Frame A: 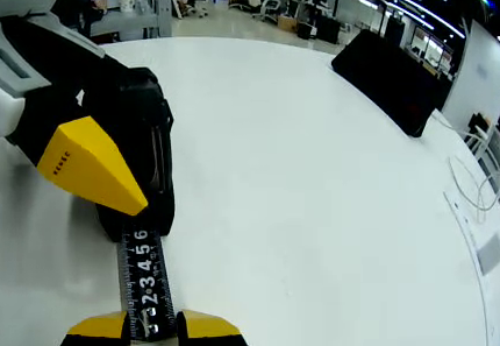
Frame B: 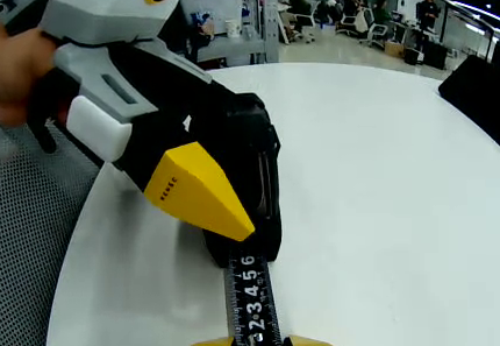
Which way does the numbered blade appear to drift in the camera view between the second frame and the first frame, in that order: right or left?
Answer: left
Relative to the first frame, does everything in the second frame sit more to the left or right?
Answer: right
